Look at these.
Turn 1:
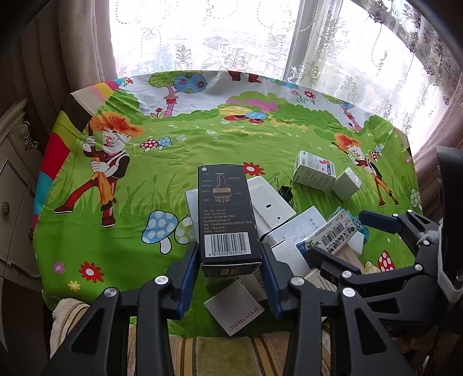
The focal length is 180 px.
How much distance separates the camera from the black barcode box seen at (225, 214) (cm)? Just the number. 12.0
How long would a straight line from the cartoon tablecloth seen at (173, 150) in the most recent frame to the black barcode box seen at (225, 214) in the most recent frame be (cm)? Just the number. 23.5
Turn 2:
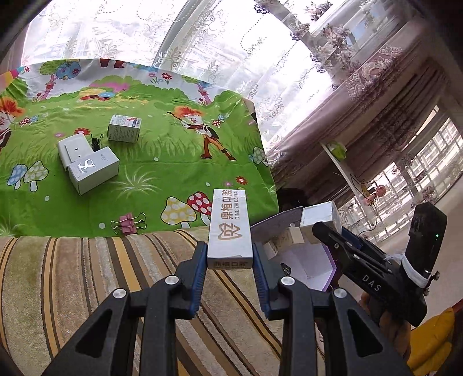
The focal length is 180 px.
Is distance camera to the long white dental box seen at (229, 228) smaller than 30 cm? Yes
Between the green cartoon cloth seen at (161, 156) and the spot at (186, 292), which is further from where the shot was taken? green cartoon cloth seen at (161, 156)
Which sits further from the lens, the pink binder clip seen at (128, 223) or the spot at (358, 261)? pink binder clip seen at (128, 223)
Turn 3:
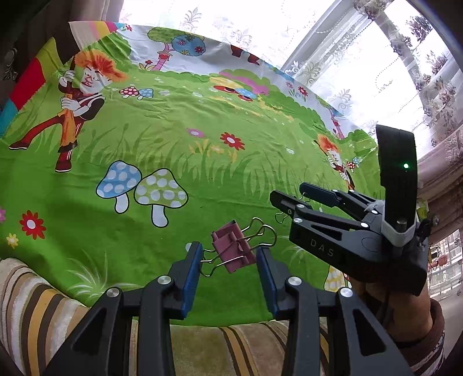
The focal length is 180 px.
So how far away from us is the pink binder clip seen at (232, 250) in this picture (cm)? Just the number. 11.0
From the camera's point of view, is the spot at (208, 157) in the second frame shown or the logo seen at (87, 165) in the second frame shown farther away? spot at (208, 157) in the second frame shown
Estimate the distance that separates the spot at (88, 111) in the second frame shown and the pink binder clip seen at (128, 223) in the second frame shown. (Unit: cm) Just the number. 33.7
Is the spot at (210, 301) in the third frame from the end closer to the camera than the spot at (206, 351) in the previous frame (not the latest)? No
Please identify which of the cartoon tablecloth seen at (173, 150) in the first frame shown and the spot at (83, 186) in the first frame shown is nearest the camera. spot at (83, 186) in the first frame shown
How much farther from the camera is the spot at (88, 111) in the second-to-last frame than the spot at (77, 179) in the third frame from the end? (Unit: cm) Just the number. 7.9
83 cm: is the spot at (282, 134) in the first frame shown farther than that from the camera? No
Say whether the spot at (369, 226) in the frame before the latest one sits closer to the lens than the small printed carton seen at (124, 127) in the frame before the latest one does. No
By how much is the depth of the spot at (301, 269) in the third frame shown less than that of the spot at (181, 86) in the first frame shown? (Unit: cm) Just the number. 22.3
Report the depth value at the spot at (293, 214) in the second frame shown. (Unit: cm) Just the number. 54.6
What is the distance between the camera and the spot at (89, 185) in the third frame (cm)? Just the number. 14.8
